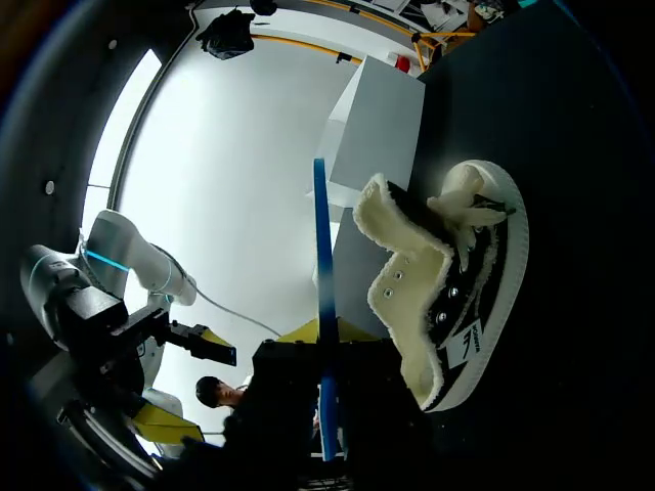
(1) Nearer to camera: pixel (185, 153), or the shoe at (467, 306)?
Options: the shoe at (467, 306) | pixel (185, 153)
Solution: the shoe at (467, 306)
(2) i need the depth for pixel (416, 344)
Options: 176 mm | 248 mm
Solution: 176 mm
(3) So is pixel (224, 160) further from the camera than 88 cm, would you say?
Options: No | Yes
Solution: Yes
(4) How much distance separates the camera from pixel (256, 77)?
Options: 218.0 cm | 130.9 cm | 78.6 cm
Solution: 130.9 cm
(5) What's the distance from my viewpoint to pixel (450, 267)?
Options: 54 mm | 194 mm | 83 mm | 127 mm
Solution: 127 mm
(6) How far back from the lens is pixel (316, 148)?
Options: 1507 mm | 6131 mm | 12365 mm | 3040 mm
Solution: 1507 mm
